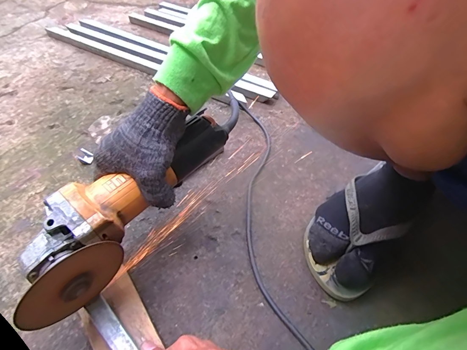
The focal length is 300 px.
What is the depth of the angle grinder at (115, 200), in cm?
35.8
